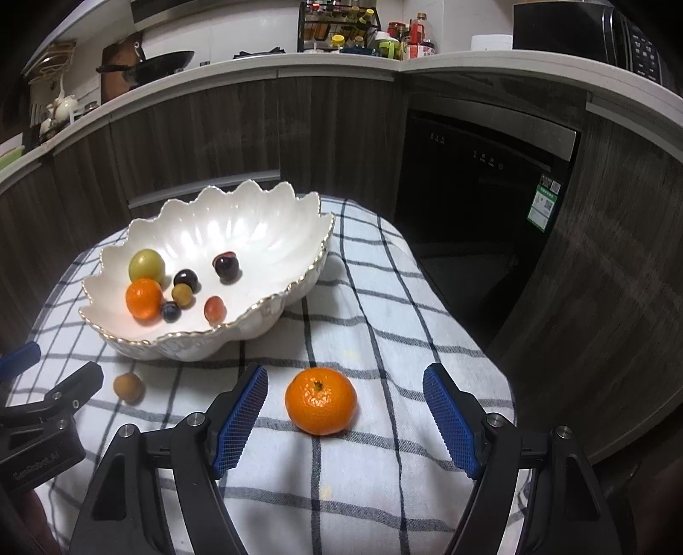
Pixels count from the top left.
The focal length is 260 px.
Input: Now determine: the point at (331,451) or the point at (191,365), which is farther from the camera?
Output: The point at (191,365)
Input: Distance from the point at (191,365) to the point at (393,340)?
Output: 0.177 m
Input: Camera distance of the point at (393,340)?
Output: 0.216 m
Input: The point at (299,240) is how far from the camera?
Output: 0.285 m
